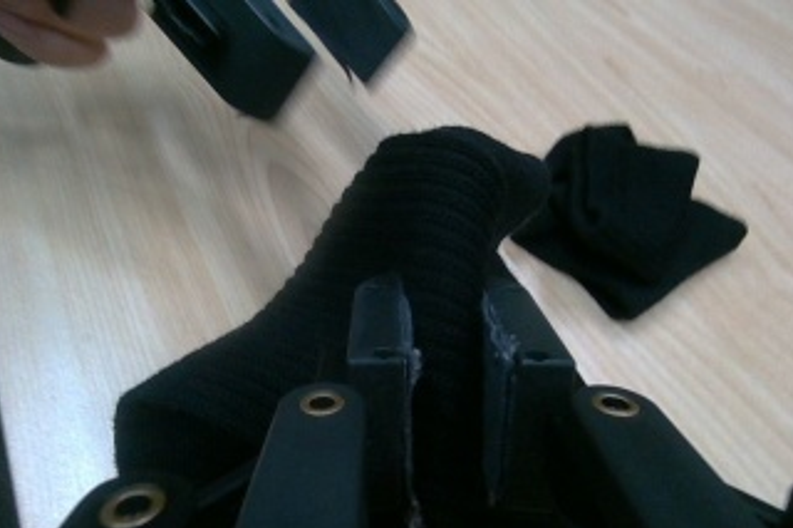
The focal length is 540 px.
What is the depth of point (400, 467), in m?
0.076
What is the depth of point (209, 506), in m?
0.063
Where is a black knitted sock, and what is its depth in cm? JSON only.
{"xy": [623, 231], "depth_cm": 21.3}
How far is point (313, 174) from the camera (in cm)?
25.2
